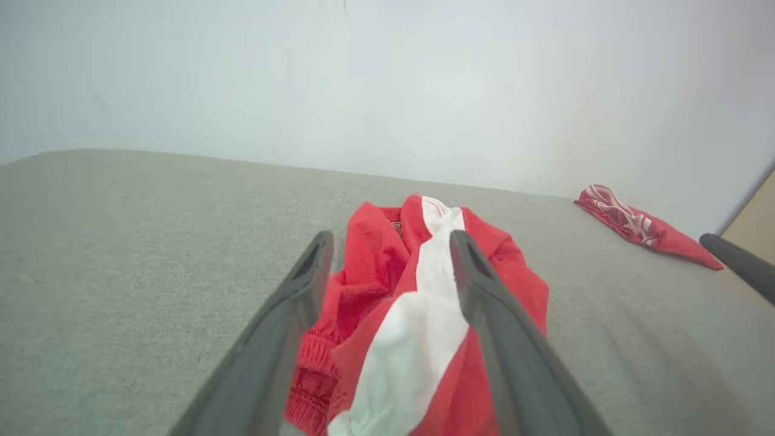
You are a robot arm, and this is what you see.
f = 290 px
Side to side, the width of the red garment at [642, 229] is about 4.9 centimetres.
